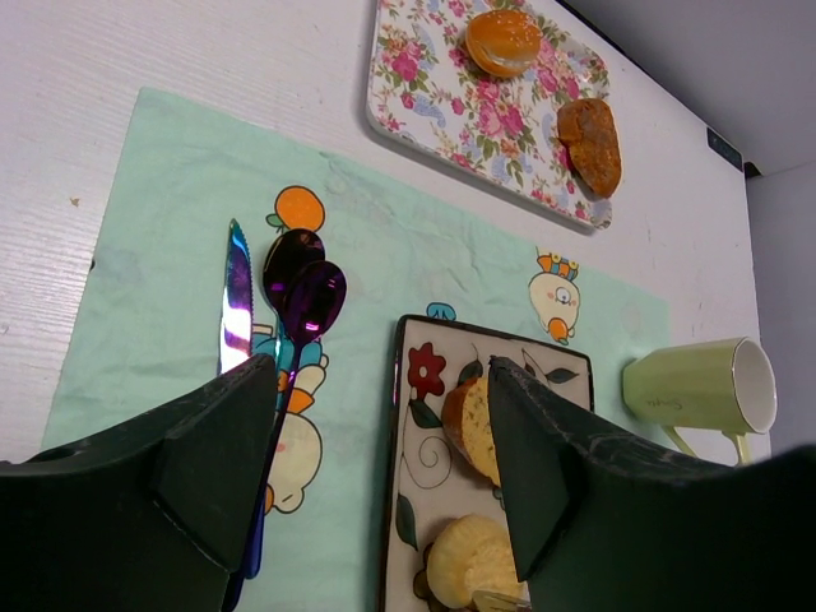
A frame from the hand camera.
relative to the camera, is the floral tray located at (488, 126) farther or closer than the purple spoon located at (315, 292)?
farther

Does moving the purple spoon located at (315, 292) to where the bread slice located at (588, 133) is mean moving it farther from the camera or closer to the camera?
farther

Assuming the camera doesn't move, which way should the bread slice located at (588, 133) be pushed sideways so it sits in the horizontal centre of the image?
left

Looking at the gripper camera image, is the bread slice located at (588, 133) wider than 7.2 cm? Reply YES or NO.
NO.

The floral tray located at (488, 126) is fixed in place; which horizontal direction should the purple spoon located at (315, 292) be shifted to reach it?
right

Toward the purple spoon located at (315, 292) in the image: is the bread slice located at (588, 133) moved up or down?
down

Considering only the image's vertical axis, to reach the floral tray located at (488, 126), which way does the purple spoon located at (315, 292) need to move?
up

